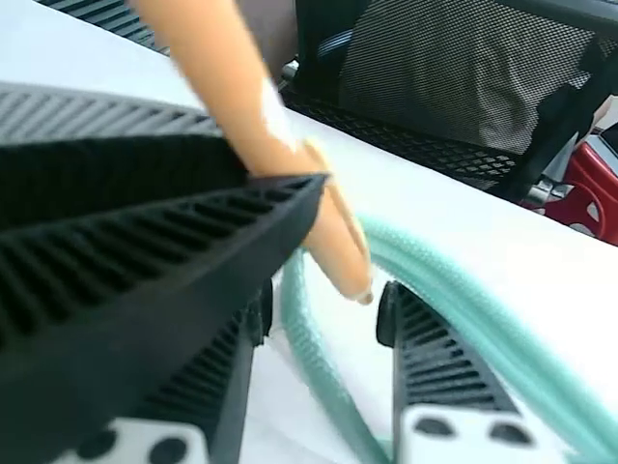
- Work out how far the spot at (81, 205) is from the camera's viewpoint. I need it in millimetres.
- 100 millimetres or so.
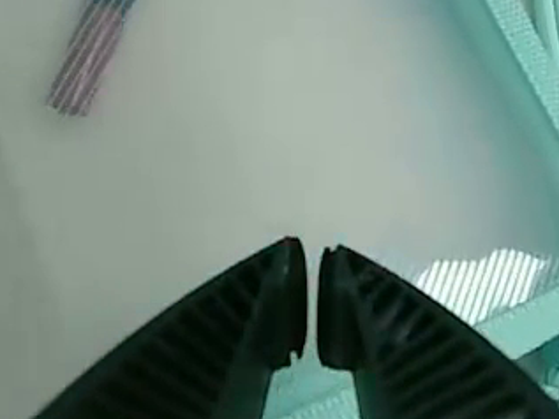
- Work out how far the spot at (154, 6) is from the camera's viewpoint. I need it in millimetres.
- 216 millimetres or so.
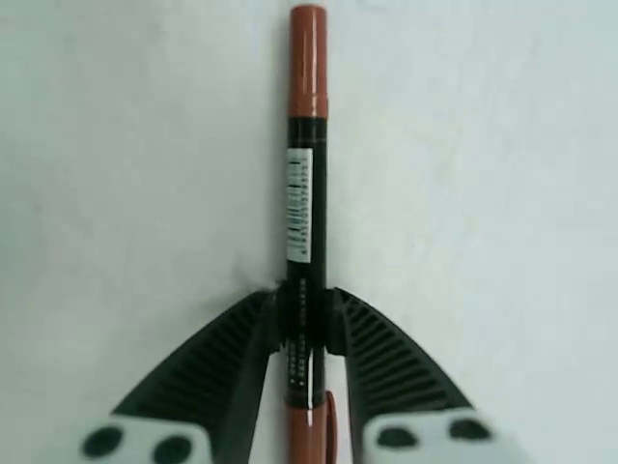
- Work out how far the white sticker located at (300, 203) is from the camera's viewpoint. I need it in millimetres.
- 127 millimetres or so.
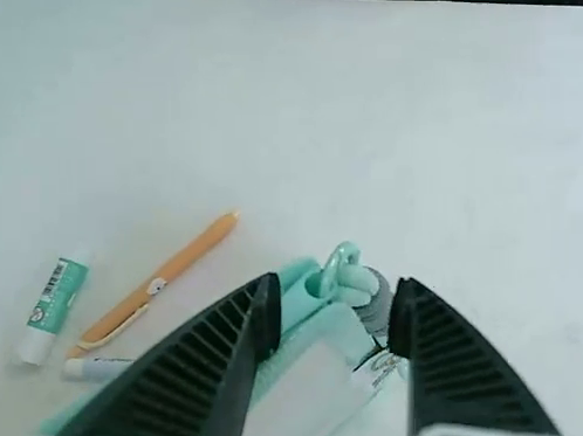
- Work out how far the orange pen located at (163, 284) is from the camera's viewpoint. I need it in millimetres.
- 354 millimetres or so.
